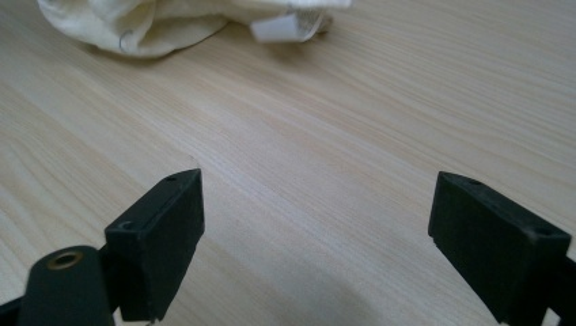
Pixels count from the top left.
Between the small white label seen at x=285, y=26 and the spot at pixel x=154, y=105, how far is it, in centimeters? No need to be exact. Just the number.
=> 10
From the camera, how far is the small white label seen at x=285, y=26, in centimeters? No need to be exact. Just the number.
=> 20
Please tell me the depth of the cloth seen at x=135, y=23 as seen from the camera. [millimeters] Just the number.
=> 196
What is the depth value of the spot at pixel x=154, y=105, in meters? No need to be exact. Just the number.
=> 0.19
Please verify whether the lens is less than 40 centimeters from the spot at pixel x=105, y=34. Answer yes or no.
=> Yes
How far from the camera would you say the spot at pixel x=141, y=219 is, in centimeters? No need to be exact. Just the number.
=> 7
